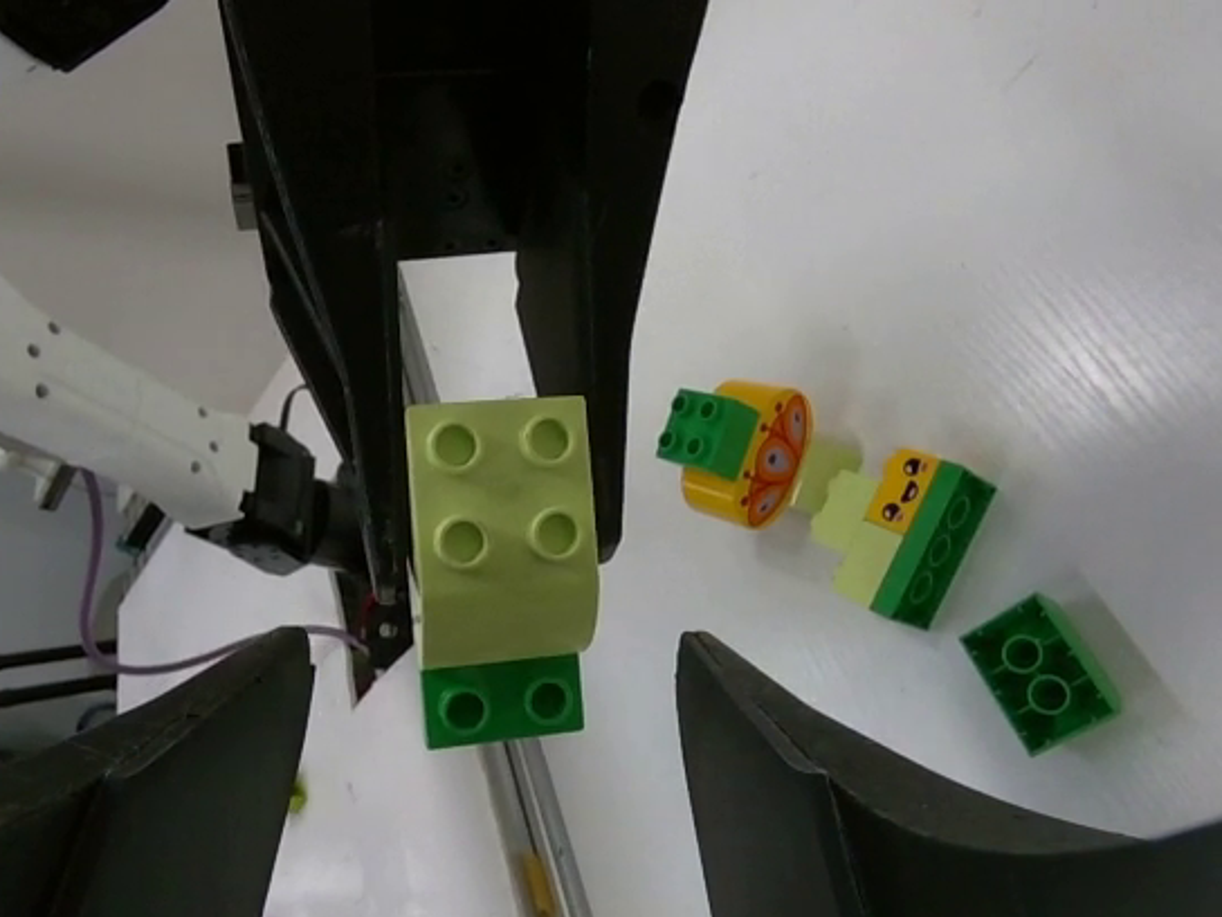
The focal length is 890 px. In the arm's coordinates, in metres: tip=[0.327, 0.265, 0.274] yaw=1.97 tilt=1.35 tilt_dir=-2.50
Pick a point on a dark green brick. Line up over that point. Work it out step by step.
Dark green brick: at (708, 432)
Going straight down, the gripper lands at: (523, 653)
Offset right in the picture ≈ -0.074 m (measured parallel to the ground, though from here the point appears right of the landing spot)
Offset up in the picture ≈ 0.134 m
Picture right, in the arm's axes = (cos(yaw), sin(yaw)) = (cos(1.97), sin(1.97)) = (-0.389, 0.921)
Picture up, in the arm's axes = (-sin(yaw), cos(yaw)) = (-0.921, -0.389)
Move = offset right × picture right + offset up × picture up = -0.074 × (-0.389, 0.921) + 0.134 × (-0.921, -0.389) = (-0.095, -0.120) m
New position = tip + move = (0.327, 0.265) + (-0.095, -0.120) = (0.232, 0.145) m
Length of the move = √((-0.095)² + (-0.120)²) = 0.153 m
Lined up already (within 0.02 m)? 0.153 ≥ 0.02, so no
